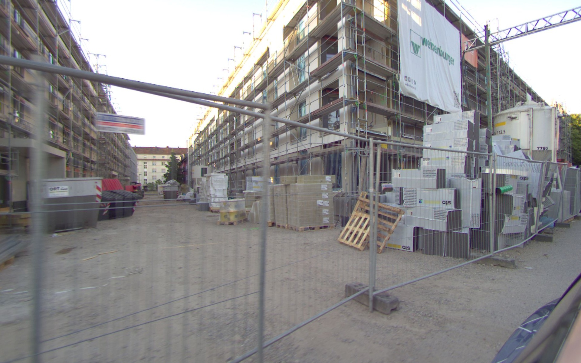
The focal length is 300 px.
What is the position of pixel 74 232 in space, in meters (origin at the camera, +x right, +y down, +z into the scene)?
(-6.73, 1.66, 9.53)

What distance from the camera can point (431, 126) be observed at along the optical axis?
24.8 ft

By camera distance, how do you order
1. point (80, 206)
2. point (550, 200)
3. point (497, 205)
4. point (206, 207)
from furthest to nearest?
point (206, 207) → point (80, 206) → point (550, 200) → point (497, 205)

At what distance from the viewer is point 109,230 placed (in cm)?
993

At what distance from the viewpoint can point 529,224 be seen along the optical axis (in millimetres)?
6668

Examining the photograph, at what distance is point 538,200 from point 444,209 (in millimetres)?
3427

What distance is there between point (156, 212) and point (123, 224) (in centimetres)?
515

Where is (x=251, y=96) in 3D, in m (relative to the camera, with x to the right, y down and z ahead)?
(-0.19, -0.43, 1.66)

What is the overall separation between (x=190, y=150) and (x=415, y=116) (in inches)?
2371

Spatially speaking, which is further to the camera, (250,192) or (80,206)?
(250,192)

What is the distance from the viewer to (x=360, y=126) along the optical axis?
13120 mm

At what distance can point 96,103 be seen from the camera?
1233 inches

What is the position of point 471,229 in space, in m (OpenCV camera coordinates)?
(4.34, 1.16, 7.05)

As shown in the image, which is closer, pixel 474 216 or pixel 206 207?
pixel 474 216

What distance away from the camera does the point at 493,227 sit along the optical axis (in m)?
5.59

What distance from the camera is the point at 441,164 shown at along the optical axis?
726 cm

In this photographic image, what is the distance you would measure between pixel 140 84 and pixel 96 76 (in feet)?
0.59

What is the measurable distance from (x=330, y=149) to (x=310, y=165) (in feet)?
12.6

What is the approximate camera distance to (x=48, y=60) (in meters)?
1.31

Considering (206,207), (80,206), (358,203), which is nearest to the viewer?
(358,203)

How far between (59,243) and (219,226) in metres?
4.42

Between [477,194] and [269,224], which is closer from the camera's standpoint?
[477,194]

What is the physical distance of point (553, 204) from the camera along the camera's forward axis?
400 inches
